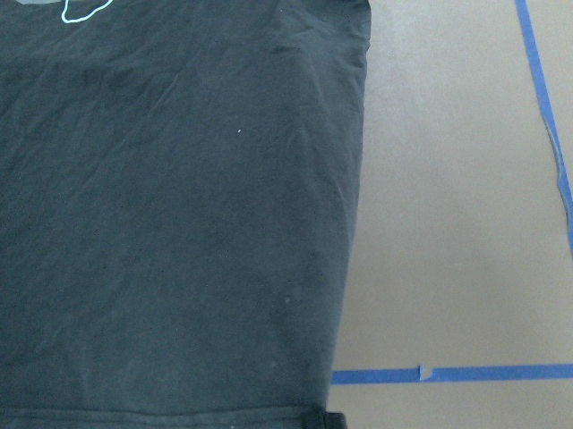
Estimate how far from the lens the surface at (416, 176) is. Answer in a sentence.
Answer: From the viewpoint of this photo, the surface at (416, 176) is 340mm away.
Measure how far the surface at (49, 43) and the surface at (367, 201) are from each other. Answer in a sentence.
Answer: The distance of the surface at (49, 43) from the surface at (367, 201) is about 329mm.
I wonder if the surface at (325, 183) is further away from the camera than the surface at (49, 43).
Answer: no
